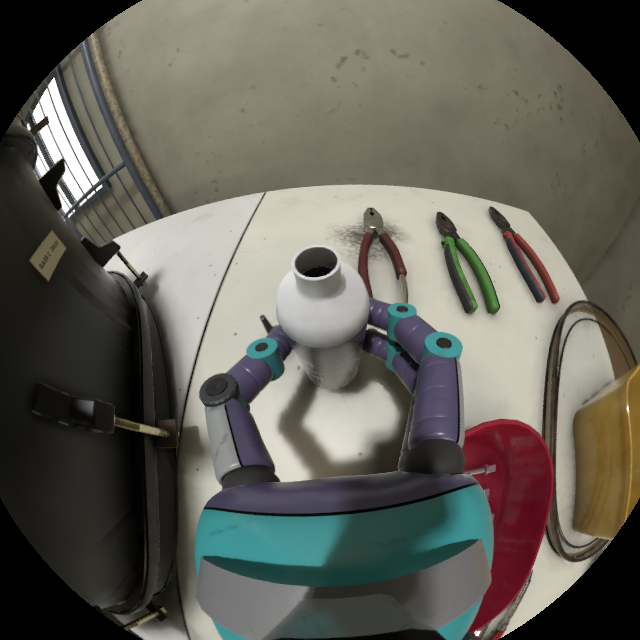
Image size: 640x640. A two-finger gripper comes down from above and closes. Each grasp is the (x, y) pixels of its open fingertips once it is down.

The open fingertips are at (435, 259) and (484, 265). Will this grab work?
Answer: Yes

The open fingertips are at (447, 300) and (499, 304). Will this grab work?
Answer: No

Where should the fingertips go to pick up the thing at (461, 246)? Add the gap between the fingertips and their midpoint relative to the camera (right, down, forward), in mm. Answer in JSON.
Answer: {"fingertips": [[428, 244], [479, 253]], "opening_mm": 72, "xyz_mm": [162, -85, 221]}

